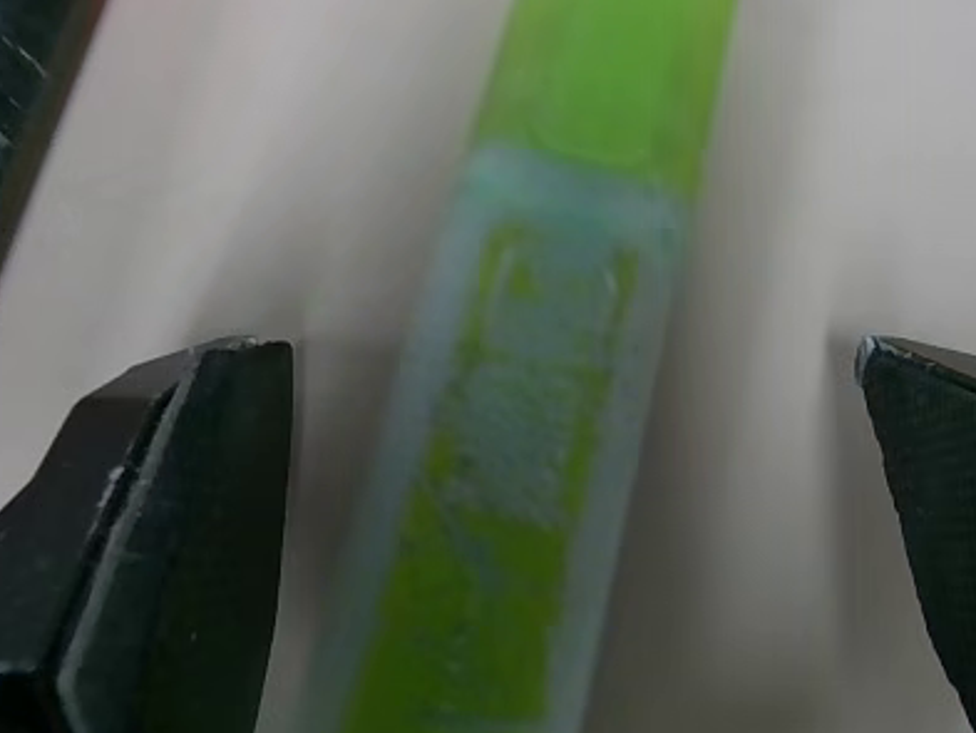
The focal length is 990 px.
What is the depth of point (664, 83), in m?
0.10
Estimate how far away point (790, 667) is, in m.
0.09
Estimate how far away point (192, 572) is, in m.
0.07
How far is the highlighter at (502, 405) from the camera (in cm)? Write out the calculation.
Actual span ≈ 2.3 cm
Endpoints: (395, 373), (640, 447)
Span in the image = √((640 − 395)² + (447 − 373)²) = 256 px
Depth = focal length × actual span ÷ span in the image = 990 × 2.3 ÷ 256 = 8.9 cm
